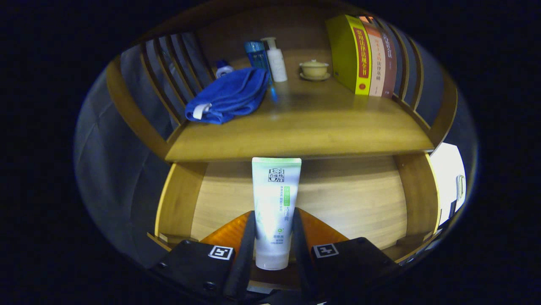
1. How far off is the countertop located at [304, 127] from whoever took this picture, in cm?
20.3 cm
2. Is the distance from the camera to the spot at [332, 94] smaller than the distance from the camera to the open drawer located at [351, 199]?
No
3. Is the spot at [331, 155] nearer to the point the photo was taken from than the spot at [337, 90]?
Yes
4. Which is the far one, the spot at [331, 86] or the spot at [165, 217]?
The spot at [331, 86]
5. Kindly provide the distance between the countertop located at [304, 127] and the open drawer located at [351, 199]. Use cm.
17.1 cm
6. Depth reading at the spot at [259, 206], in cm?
11.6 cm
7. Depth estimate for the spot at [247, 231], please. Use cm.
9.6 cm
